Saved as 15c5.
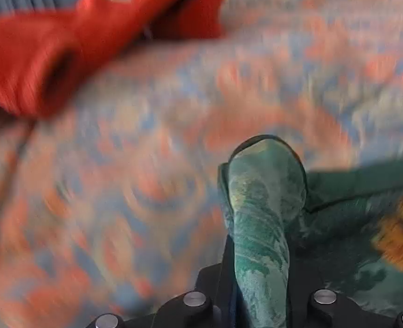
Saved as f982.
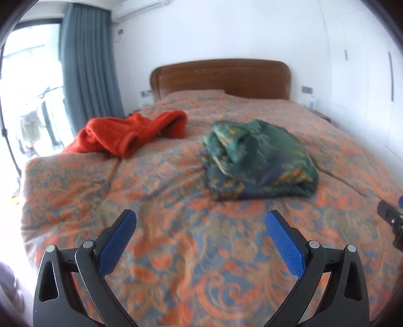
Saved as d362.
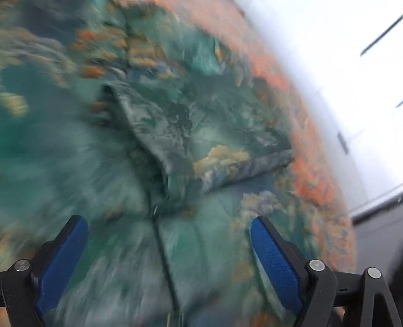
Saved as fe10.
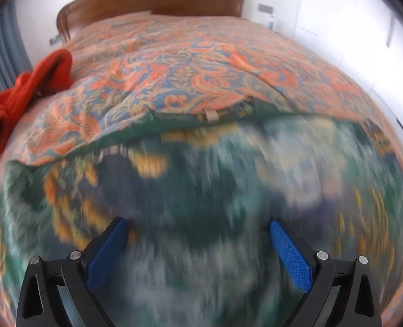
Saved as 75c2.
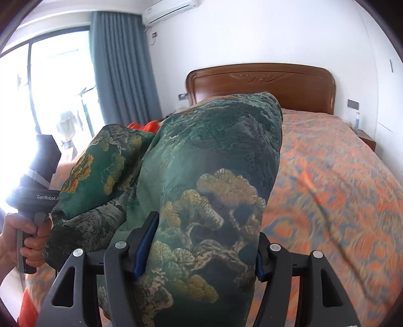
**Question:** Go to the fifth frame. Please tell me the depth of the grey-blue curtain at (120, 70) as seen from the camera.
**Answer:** Roughly 1.486m.

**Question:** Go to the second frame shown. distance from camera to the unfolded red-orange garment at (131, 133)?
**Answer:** Roughly 0.545m.

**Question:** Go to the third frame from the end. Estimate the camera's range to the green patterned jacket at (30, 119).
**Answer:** Roughly 0.164m.

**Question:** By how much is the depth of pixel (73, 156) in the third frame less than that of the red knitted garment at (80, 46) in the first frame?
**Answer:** 0.159m.

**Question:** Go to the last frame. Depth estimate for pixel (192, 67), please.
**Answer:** Roughly 1.707m.

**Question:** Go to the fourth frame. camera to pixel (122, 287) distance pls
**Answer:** Roughly 0.073m.

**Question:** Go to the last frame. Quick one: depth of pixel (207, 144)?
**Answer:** Roughly 0.097m.

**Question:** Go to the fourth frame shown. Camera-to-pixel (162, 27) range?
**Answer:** Roughly 0.679m.

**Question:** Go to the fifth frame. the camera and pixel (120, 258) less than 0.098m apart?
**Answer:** Yes.

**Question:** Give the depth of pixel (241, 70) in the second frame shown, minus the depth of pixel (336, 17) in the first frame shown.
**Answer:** 1.179m.

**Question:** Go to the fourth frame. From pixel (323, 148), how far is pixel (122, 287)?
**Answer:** Roughly 0.184m.

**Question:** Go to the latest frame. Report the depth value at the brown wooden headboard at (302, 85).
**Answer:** Roughly 1.167m.

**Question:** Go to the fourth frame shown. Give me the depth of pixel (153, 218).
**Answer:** Roughly 0.098m.

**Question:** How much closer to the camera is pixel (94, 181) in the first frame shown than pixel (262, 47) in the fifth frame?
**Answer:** 0.970m.

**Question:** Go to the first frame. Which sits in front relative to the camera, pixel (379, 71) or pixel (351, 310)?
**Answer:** Pixel (351, 310).

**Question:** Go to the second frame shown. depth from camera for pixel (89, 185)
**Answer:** Roughly 0.364m.

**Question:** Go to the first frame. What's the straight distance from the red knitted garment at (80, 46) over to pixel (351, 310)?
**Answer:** Roughly 0.393m.

